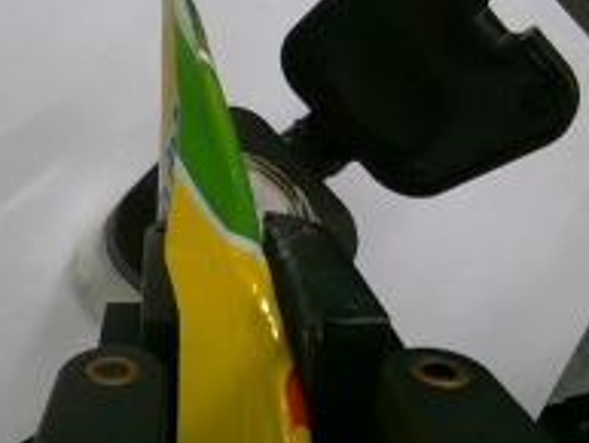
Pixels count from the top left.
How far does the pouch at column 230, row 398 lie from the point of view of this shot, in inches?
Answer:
3.1 in
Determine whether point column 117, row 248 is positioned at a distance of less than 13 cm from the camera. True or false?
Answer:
False
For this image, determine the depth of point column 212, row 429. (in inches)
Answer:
3.0 in
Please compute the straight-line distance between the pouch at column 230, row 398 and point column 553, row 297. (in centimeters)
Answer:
36.0 cm
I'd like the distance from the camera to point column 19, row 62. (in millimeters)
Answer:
278 mm
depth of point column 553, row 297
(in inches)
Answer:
16.0 in
